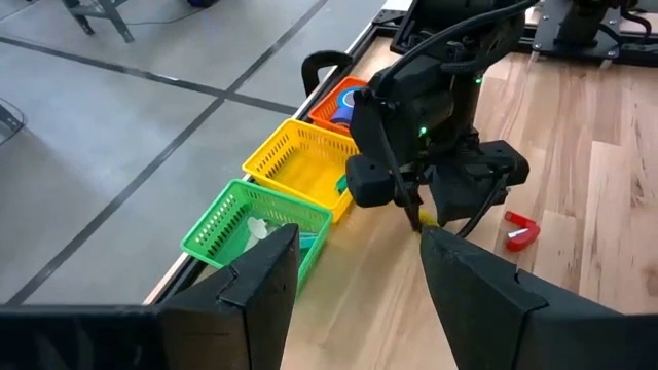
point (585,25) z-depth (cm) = 54.7
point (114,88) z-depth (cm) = 242.8
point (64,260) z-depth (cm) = 152.5
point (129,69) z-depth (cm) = 258.9
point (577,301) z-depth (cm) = 6.1
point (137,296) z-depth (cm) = 136.1
